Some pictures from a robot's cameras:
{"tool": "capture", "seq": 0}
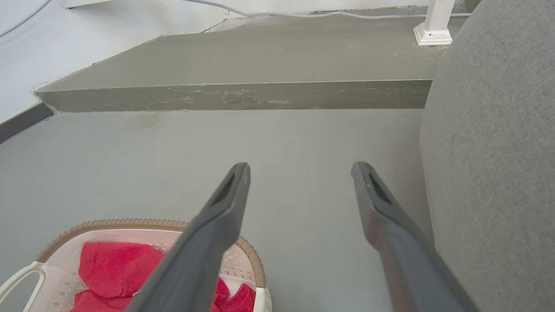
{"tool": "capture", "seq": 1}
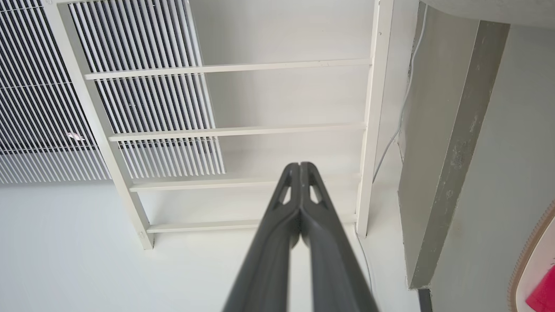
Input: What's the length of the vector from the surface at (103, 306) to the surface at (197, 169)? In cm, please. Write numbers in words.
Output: Sixty-seven centimetres
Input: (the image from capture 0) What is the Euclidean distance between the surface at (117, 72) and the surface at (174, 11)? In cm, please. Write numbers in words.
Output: Twenty-five centimetres
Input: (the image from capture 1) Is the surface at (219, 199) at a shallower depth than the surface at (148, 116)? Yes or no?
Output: No
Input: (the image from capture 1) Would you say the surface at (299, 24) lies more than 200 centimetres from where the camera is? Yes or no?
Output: No
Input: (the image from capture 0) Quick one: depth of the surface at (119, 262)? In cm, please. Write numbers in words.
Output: Thirty-three centimetres
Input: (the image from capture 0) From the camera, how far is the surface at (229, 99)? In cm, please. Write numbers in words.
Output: Sixty centimetres
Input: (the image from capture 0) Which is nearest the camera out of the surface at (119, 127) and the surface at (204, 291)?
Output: The surface at (204, 291)
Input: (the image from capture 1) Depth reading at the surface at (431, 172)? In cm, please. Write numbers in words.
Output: Seventy-six centimetres
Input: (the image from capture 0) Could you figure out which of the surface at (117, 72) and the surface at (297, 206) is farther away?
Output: The surface at (117, 72)
